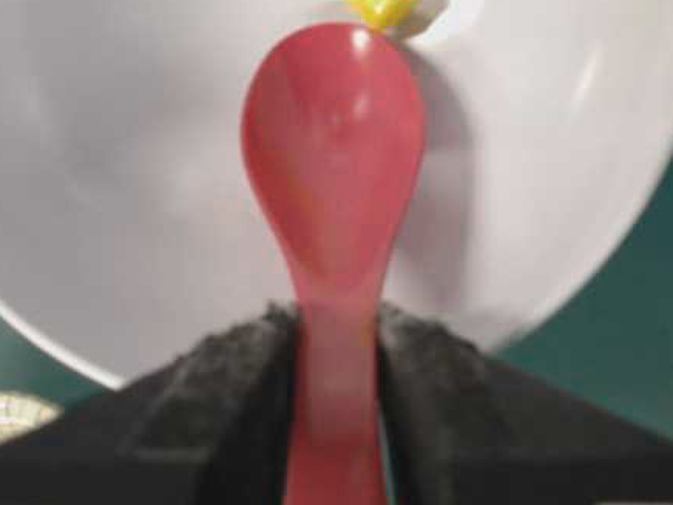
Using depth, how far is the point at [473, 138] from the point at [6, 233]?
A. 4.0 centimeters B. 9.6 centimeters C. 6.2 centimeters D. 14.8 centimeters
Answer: B
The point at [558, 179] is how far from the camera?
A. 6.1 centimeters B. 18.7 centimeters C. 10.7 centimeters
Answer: B
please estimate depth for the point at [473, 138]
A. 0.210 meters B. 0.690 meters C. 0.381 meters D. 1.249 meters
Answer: A
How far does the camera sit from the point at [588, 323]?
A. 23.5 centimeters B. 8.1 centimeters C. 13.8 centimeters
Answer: A
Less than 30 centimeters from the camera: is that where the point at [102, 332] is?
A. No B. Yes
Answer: B
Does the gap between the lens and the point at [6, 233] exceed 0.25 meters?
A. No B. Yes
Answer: A
